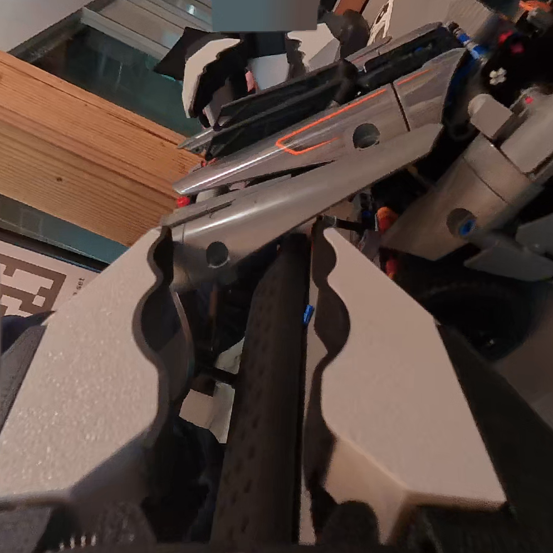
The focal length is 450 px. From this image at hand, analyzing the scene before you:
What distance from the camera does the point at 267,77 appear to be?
30.9 cm

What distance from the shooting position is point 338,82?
0.501 feet

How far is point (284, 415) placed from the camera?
29.3 centimetres

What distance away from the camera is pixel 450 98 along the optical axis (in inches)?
5.76

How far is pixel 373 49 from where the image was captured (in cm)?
16.1

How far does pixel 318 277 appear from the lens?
12.1 centimetres

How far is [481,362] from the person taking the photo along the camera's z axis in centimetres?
8.7

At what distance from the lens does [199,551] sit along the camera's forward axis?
52 millimetres
